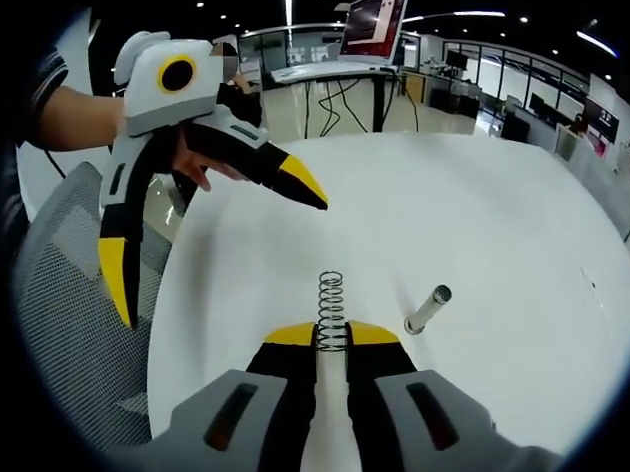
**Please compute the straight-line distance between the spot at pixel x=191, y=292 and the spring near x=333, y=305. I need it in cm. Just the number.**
14.1

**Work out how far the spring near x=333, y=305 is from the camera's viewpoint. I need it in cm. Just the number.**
16.6

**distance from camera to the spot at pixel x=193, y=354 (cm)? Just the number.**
13.9

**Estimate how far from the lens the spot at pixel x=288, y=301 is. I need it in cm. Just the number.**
17.2

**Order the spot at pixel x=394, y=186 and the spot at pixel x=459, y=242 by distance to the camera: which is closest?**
spot at pixel x=459, y=242

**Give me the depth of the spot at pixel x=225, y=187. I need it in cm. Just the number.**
31.1

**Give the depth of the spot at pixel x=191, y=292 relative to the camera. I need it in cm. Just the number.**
18.3

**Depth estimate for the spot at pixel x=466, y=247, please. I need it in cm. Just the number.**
18.8

